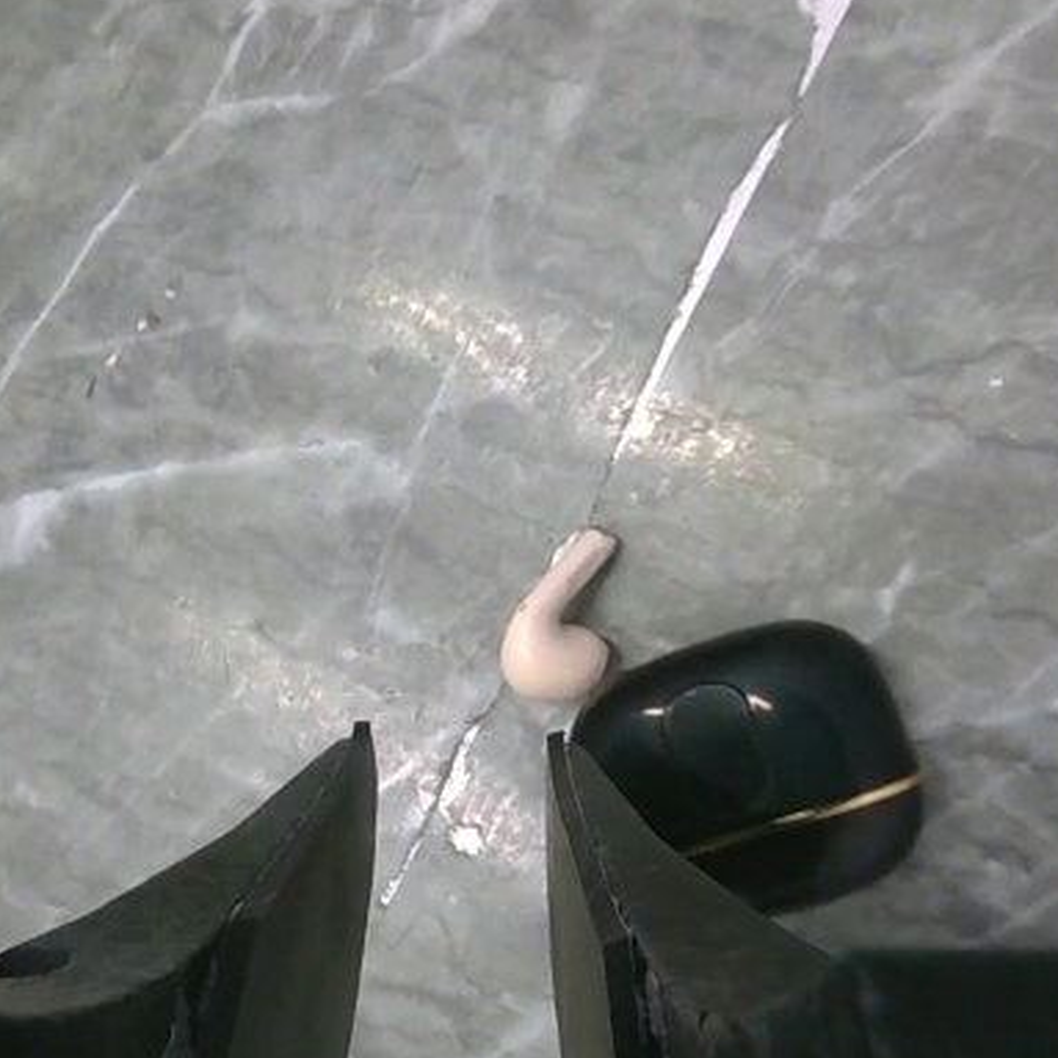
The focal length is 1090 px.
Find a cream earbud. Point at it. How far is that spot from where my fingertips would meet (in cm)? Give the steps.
Where the fingertips would meet: at (456, 770), depth ≈ 14.9 cm
Cream earbud: at (551, 661), depth ≈ 18.8 cm
Ahead = object depth - fingertip depth = 18.8 - 14.9 = 3.9 cm
Right of the fingertips ≈ 1.5 cm
Down from the fingertips ≈ -1.4 cm
Distance = √(ahead² + right² + down²) = √(3.9² + 1.5² + (-1.4)²) = 4.4 cm
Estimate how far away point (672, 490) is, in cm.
19.1
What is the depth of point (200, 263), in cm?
22.3
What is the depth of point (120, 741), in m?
0.23
